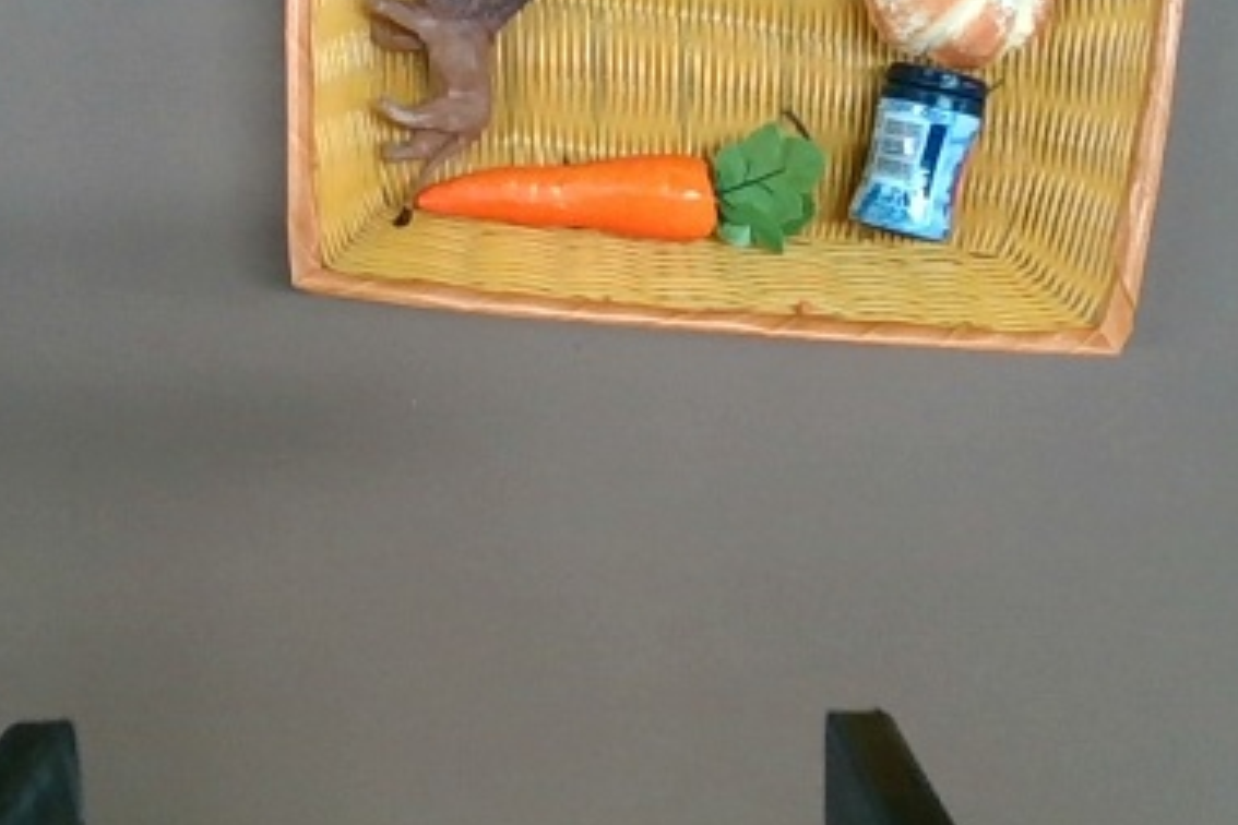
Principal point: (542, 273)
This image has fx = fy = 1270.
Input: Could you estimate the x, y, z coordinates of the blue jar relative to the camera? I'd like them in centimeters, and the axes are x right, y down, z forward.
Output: (18.1, -7.4, 58.5)
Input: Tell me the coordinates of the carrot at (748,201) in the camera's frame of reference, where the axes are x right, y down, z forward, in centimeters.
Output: (9.8, -3.4, 59.8)
